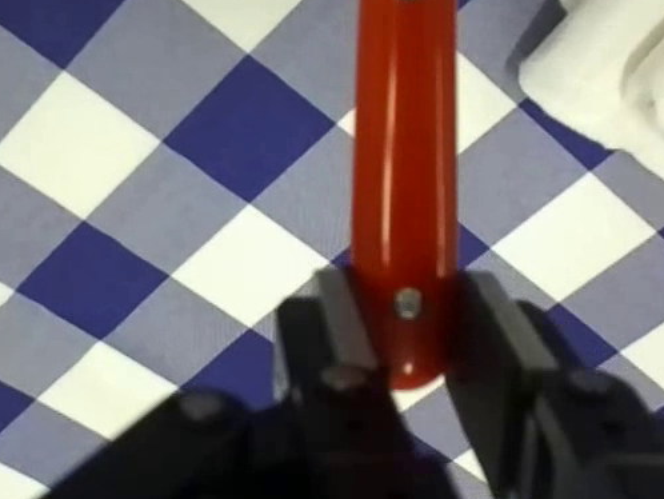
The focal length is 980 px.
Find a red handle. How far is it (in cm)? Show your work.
Pixel: (403, 126)
Edges: (356, 117), (454, 117)
Apparent span = 454 - 356 = 98 px
True span ~ 1.6 cm
Depth = focal length * true span / apparent span = 980 * 1.6 / 98 = 16.0 cm
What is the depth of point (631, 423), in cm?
12.2
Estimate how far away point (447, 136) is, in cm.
16.1
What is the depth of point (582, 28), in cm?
28.9
